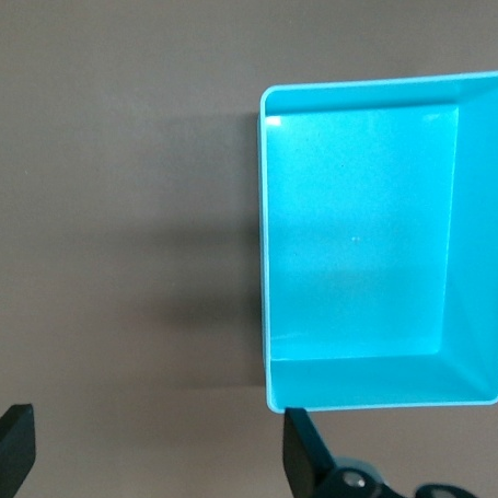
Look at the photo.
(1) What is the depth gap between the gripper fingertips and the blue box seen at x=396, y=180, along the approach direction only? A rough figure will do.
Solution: Close to 330 millimetres.
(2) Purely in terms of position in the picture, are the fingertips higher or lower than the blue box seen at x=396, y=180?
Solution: The fingertips are lower in the picture.
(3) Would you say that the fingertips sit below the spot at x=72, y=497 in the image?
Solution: No.
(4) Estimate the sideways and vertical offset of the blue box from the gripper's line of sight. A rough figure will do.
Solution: Shift it 248 millimetres to the right and 118 millimetres up.
